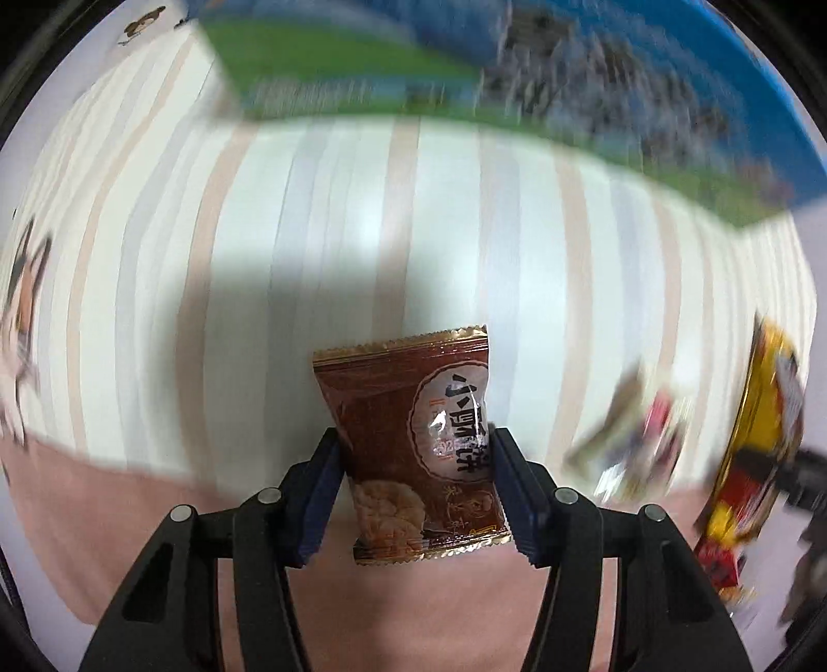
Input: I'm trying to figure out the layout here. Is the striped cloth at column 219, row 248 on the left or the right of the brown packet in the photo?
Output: Left.
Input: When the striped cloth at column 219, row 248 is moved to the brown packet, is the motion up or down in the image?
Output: Down.
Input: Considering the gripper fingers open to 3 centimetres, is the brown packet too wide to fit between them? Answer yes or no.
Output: Yes.
